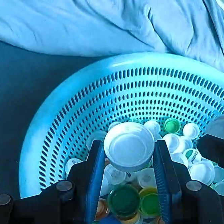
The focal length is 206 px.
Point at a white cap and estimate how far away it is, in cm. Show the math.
Pixel: (129, 146)
Edge pixels: (103, 140), (152, 152)
Size in pixels = sqrt((152 - 103)**2 + (152 - 140)**2) = 50 px
Real size ~ 2.9 cm
Depth = focal length * real size / size in pixels = 206 * 2.9 / 50 = 11.9 cm
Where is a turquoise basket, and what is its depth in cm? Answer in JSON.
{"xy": [93, 96], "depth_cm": 31.7}
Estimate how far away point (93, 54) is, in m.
0.482
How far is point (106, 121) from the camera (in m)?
0.355
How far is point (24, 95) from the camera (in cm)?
39.3
